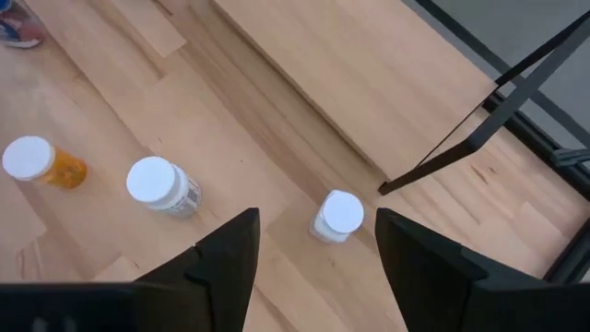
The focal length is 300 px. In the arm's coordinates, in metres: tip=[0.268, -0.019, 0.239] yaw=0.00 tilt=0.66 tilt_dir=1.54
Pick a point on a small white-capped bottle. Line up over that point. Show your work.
Small white-capped bottle: at (160, 185)
Going straight down, the gripper lands at: (296, 248)
Offset right in the image ≈ -0.126 m
Offset up in the image ≈ 0.049 m
Image right, in the arm's axes = (cos(yaw), sin(yaw)) = (cos(0.00), sin(0.00)) = (1.000, 0.000)
Image up, in the arm's axes = (-sin(yaw), cos(yaw)) = (0.000, 1.000)
Move = offset right × image right + offset up × image up = -0.126 × (1.000, 0.000) + 0.049 × (0.000, 1.000) = (-0.126, 0.049) m
Target = tip + move = (0.268, -0.019) + (-0.126, 0.049) = (0.142, 0.030) m
Distance to move = √((-0.126)² + 0.049²) = 0.135 m
Lined up to begin with (within 0.02 m)? 0.135 ≥ 0.02, so no
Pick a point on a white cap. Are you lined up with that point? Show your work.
White cap: at (29, 153)
Going straight down, the gripper lands at: (296, 248)
Offset right in the image ≈ -0.271 m
Offset up in the image ≈ 0.086 m
Image right, in the arm's axes = (cos(yaw), sin(yaw)) = (cos(0.00), sin(0.00)) = (1.000, 0.000)
Image up, in the arm's axes = (-sin(yaw), cos(yaw)) = (0.000, 1.000)
Move = offset right × image right + offset up × image up = -0.271 × (1.000, 0.000) + 0.086 × (0.000, 1.000) = (-0.271, 0.086) m
Target = tip + move = (0.268, -0.019) + (-0.271, 0.086) = (-0.003, 0.067) m
Distance to move = √((-0.271)² + 0.086²) = 0.284 m
Lined up (within 0.02 m)? 0.284 ≥ 0.02, so no
